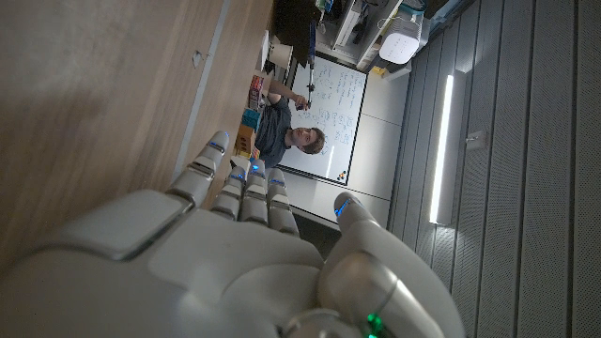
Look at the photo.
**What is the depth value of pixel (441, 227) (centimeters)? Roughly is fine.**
169 cm

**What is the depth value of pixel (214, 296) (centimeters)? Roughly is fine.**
6 cm

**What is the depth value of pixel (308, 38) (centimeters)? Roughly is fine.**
86 cm

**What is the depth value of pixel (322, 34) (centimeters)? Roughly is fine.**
227 cm

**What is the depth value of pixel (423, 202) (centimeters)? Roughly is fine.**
195 cm

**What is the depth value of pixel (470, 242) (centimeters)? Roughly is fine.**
144 cm

